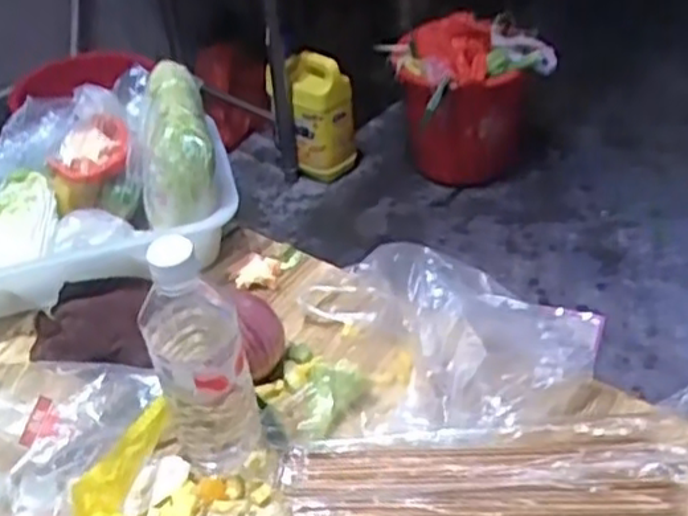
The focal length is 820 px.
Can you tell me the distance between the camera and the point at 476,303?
66.9 cm

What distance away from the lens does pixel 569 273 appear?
5.327 feet

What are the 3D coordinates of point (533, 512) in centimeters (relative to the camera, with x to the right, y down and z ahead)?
(14.0, 18.8, 60.9)

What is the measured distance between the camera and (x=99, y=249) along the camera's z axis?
74.6 centimetres

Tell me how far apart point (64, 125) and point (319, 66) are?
0.814m

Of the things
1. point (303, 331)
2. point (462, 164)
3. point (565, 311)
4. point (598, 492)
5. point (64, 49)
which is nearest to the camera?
point (598, 492)

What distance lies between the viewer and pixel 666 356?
1.506 m

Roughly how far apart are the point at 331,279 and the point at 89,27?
4.289 ft

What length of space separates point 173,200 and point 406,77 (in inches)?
38.22

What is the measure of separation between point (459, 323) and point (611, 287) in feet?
3.515

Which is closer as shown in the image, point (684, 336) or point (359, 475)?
point (359, 475)

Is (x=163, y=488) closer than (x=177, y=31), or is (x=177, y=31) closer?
(x=163, y=488)

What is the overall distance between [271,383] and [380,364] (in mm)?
98

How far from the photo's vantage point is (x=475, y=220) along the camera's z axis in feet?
5.669

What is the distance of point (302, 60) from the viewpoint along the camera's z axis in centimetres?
158.4

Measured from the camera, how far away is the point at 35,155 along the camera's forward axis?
0.820 meters

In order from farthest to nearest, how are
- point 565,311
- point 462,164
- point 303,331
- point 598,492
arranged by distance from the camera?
point 462,164 → point 565,311 → point 303,331 → point 598,492

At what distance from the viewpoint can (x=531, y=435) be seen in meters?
0.634

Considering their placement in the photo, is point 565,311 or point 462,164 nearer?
point 565,311

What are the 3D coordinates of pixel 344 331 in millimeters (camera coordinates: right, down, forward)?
(1, 66, 740)

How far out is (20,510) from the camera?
0.615m

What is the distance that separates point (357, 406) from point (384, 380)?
42 millimetres

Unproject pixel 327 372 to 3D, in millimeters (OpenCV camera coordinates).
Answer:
(-13, 92, 663)
